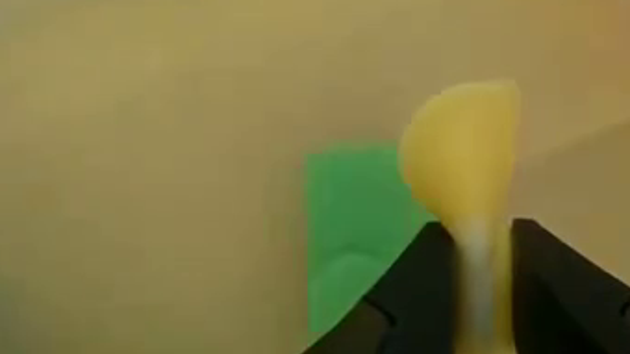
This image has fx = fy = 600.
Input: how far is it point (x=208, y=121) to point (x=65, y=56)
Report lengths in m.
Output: Around 0.036 m, point to point.
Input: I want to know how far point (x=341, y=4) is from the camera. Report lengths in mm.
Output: Roughly 148 mm.
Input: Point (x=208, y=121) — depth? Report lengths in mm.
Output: 148 mm.
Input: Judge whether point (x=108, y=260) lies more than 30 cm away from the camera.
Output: no
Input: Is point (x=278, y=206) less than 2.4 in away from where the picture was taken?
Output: no
